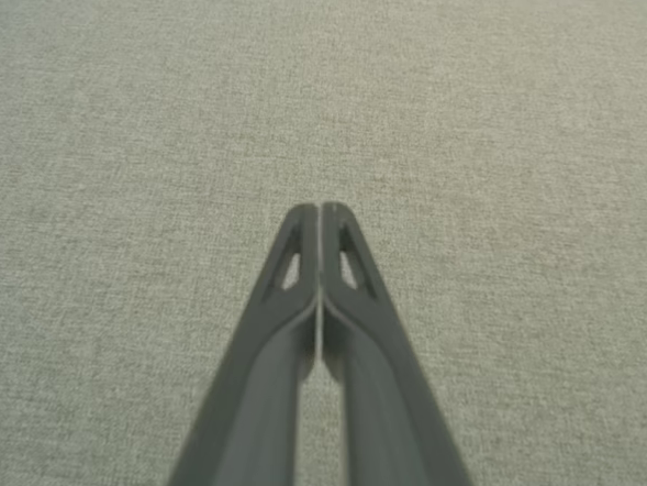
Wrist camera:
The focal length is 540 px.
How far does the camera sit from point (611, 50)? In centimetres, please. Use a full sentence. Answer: Seen from the camera, point (611, 50) lies at a depth of 30.2 centimetres.
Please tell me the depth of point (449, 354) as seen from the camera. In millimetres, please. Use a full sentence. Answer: Seen from the camera, point (449, 354) lies at a depth of 171 millimetres.
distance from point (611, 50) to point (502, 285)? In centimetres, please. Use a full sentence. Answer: The distance from point (611, 50) to point (502, 285) is 19.8 centimetres.
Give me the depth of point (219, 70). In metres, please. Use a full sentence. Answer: Relative to the camera, point (219, 70) sits at a depth of 0.253 metres.
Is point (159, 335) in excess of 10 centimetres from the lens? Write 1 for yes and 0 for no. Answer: 1
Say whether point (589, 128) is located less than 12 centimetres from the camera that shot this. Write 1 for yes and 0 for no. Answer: 0
